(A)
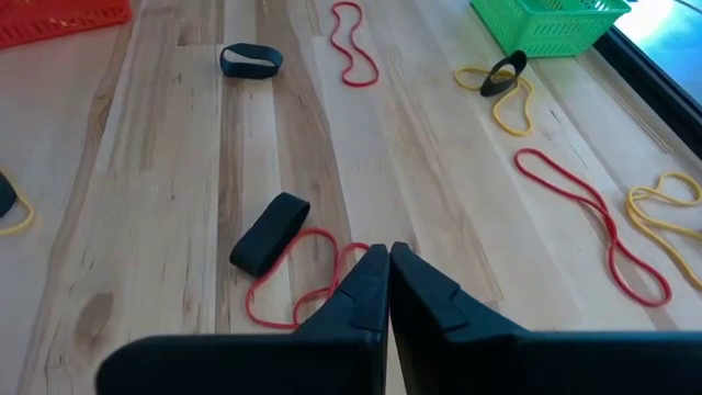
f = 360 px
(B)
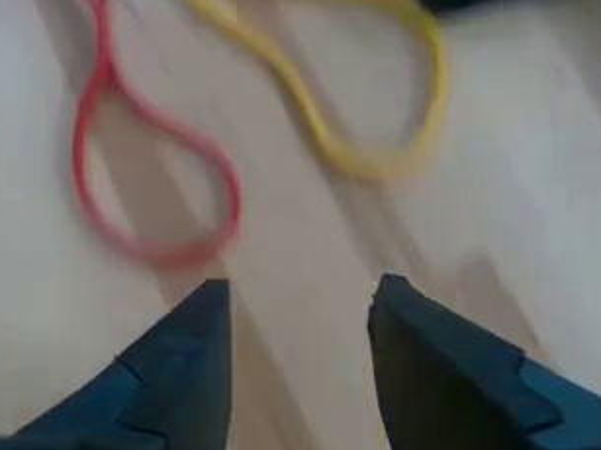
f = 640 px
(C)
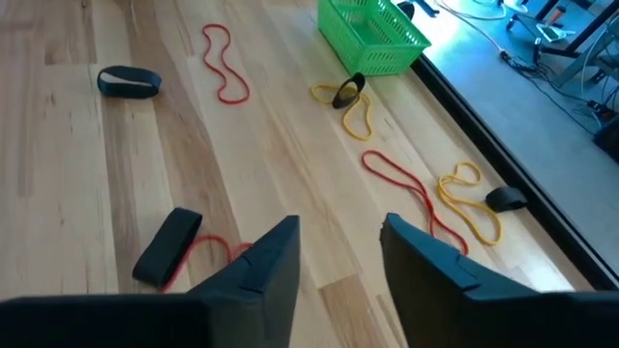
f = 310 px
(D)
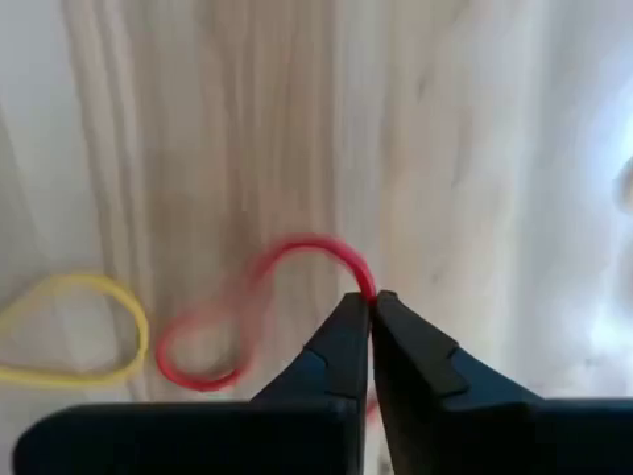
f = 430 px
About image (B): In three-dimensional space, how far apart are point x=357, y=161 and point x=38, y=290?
77 millimetres.
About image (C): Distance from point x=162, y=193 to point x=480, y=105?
2302 millimetres.
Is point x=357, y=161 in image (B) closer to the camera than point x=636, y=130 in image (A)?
Yes.
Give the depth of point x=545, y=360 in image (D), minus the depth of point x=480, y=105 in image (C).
-1973 millimetres.
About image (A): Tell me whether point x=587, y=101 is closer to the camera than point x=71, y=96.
No.
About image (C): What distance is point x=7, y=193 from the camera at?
227 millimetres.
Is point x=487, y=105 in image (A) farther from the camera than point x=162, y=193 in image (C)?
Yes.
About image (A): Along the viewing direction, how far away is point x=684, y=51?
2078 millimetres.
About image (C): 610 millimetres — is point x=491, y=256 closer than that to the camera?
Yes.
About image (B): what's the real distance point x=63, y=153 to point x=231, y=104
40 millimetres.
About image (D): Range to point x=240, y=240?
119 millimetres.
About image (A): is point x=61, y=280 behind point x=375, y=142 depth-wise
No.
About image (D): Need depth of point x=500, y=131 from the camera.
122 millimetres.
